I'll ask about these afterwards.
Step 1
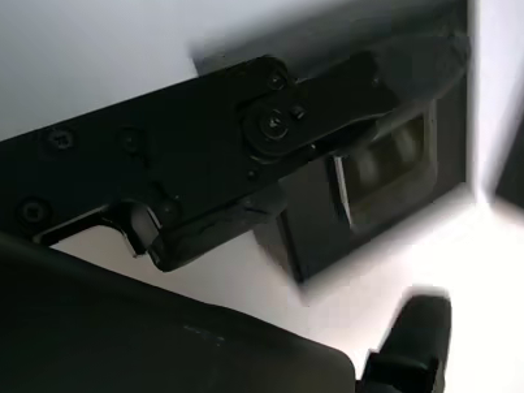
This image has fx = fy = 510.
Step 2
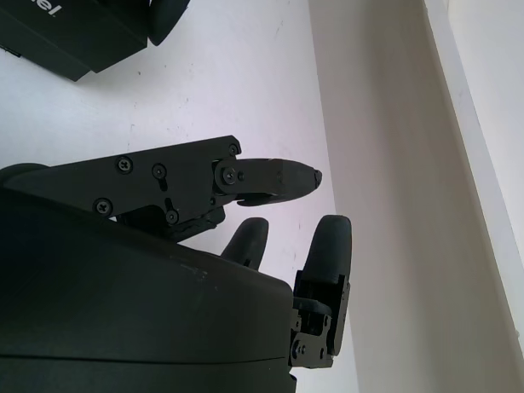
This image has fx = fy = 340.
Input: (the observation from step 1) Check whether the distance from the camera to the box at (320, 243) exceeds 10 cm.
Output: yep
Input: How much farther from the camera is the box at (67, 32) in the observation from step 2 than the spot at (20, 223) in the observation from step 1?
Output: 9.8 cm
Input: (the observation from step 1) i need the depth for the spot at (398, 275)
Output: 24.4 cm
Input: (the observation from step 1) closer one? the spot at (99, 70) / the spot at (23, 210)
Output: the spot at (23, 210)
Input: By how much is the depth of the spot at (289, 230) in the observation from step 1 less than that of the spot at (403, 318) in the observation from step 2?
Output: 40.3 cm
